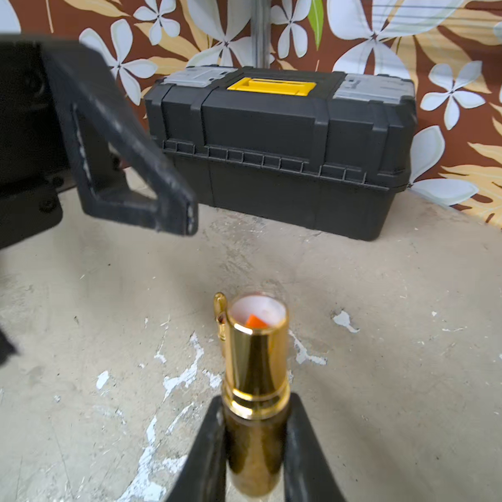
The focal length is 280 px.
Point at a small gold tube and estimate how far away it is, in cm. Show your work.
Location: (257, 389)
Endpoints: (222, 396), (290, 391)
Size in the image = √((290 − 222)² + (396 − 391)²) = 68 px
True size ≈ 1.9 cm
Distance from the camera = focal length × true size / size in the image = 280 × 1.9 / 68 = 7.8 cm
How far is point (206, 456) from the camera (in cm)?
6.8
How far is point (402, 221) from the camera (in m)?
0.48
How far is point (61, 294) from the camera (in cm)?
37.9
